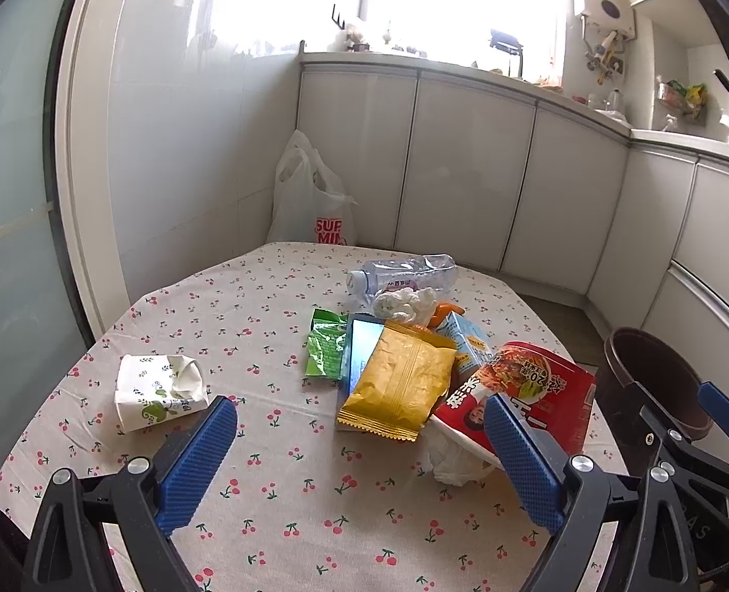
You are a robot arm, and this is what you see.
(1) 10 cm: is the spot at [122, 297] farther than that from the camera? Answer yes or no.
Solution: yes
